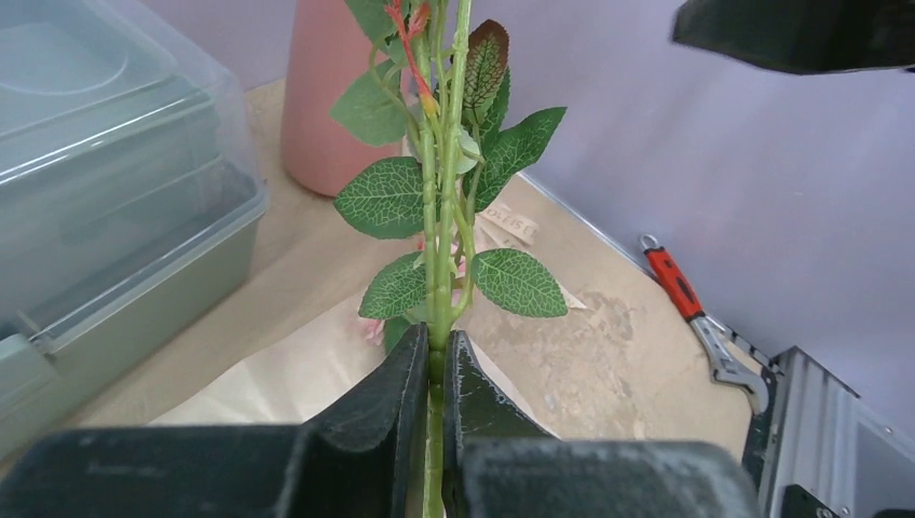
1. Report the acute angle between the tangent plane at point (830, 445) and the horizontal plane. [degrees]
3
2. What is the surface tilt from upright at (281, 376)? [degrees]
86
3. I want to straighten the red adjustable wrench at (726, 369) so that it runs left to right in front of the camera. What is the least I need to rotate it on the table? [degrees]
63
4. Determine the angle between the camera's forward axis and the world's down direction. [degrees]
40
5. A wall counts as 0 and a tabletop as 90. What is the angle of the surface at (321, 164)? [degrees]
4
